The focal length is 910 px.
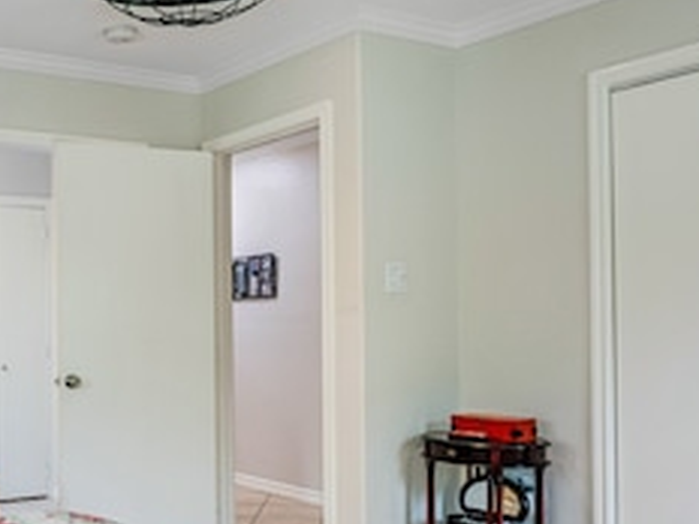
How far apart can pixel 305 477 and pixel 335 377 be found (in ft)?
7.97

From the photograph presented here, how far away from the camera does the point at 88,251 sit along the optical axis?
3918mm

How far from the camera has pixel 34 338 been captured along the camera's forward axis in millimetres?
5552

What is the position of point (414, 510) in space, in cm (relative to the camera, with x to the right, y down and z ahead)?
(25, 104, 389)

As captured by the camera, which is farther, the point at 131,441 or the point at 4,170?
the point at 4,170

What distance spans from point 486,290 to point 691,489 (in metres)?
1.05

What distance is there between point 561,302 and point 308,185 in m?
2.69

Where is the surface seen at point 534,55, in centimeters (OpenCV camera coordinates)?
(67, -79, 391)

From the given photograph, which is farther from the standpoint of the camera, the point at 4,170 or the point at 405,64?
the point at 4,170

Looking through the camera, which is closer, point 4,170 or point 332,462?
point 332,462

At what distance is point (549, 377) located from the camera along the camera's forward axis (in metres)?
3.79

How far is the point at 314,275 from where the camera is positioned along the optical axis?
6.14m

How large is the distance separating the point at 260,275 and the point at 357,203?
2777mm

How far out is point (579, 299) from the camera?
12.2 ft

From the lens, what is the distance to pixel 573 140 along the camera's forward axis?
3765 millimetres

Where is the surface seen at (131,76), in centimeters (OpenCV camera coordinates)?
(-105, -89, 428)

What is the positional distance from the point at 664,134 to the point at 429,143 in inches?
34.3

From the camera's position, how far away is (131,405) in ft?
13.0

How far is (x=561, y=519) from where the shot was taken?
3.78 meters

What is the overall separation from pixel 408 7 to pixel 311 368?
112 inches

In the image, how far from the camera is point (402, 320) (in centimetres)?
386
